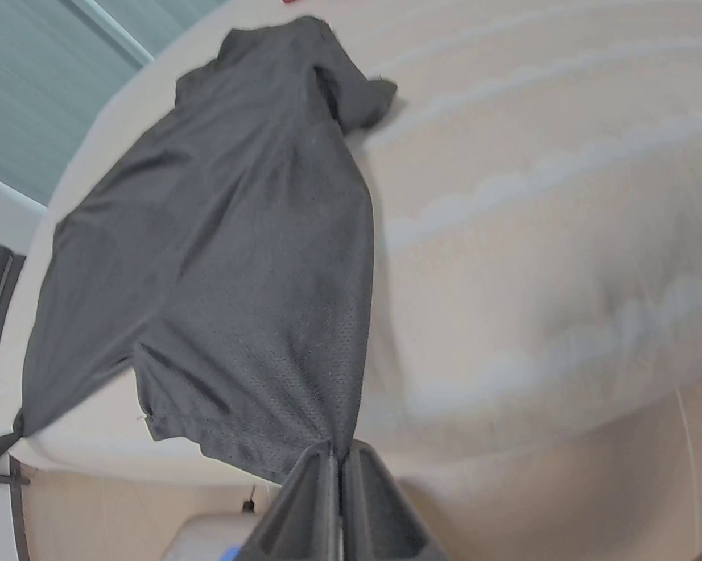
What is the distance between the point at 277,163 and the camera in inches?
7.16

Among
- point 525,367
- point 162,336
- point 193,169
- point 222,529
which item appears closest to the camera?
point 525,367

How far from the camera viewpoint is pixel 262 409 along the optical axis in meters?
0.126

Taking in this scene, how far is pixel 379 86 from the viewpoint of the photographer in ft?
0.568

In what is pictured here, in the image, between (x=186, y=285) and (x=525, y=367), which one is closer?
(x=525, y=367)

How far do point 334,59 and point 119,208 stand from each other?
28.9cm

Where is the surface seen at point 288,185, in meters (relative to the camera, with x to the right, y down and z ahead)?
(-0.037, -0.057, 0.169)

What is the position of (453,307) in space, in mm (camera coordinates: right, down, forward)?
(44, 11, 123)

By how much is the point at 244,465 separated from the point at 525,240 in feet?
0.542

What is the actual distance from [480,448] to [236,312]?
13.8 centimetres

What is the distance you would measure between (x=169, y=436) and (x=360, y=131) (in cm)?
22.8

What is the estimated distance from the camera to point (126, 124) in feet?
1.762

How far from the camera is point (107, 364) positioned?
0.192 m

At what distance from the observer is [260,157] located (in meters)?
0.197

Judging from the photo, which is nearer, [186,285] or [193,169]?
[186,285]

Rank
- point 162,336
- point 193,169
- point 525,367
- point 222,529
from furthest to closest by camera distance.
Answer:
point 222,529 → point 193,169 → point 162,336 → point 525,367

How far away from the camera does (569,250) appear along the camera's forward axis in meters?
0.111

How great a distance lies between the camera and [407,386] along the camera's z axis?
12.1 cm

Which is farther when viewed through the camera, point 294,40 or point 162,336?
point 294,40

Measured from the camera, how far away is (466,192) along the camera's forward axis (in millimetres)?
139

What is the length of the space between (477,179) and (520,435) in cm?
12.1

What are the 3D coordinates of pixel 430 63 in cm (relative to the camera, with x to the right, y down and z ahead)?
(6.1, -16.1, 18.8)

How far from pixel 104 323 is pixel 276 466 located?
219 millimetres
